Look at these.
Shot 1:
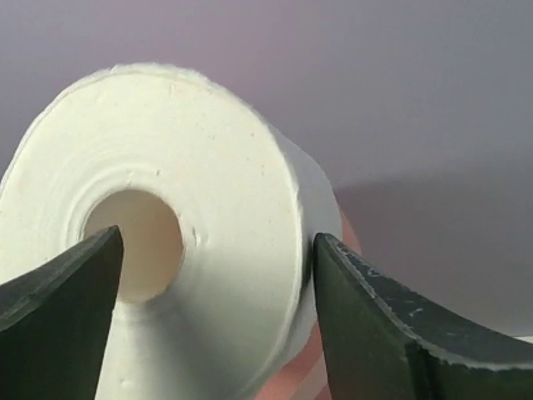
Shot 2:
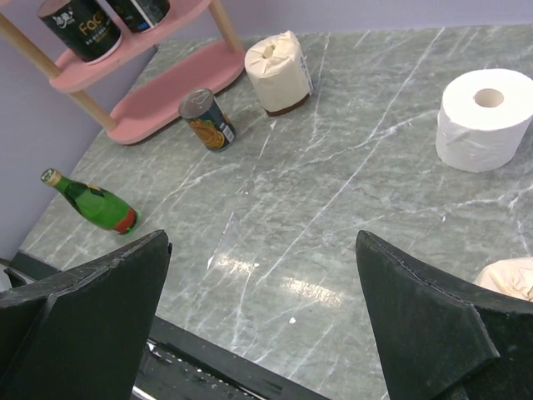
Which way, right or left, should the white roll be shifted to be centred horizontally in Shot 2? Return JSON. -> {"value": "left"}
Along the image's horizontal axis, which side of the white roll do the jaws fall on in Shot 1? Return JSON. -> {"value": "right"}
